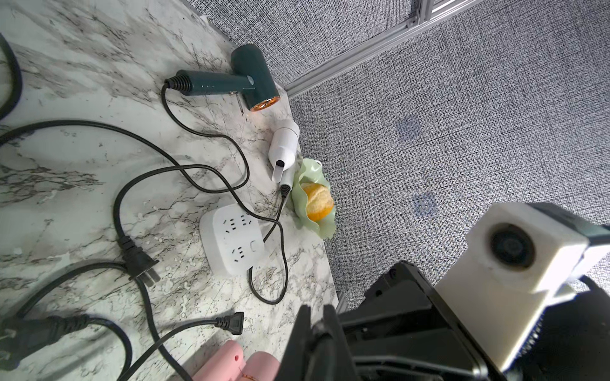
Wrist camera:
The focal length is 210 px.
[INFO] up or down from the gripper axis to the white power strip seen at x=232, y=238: down
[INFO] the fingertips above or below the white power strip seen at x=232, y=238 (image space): below
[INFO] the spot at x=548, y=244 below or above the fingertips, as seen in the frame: above
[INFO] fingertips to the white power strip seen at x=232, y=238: 10 inches
